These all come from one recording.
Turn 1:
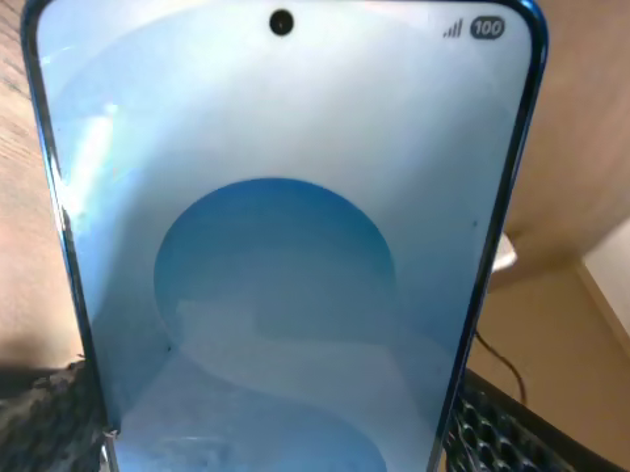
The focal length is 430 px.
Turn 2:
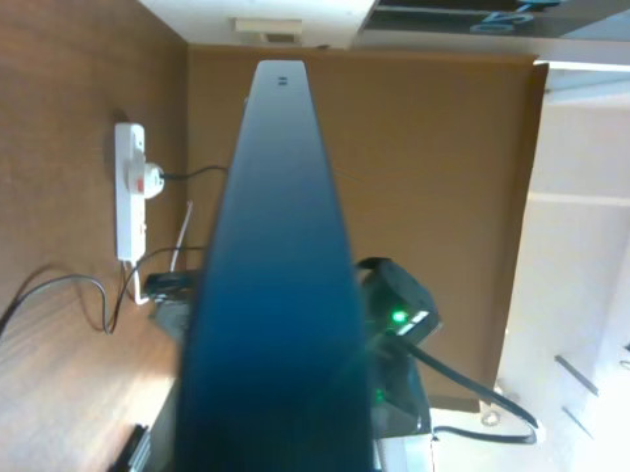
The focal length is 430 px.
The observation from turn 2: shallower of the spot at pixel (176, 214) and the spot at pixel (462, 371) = the spot at pixel (176, 214)
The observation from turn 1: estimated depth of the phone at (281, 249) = 73 mm
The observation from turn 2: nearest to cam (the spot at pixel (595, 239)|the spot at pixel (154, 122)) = the spot at pixel (154, 122)
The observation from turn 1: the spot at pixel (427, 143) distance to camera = 67 mm
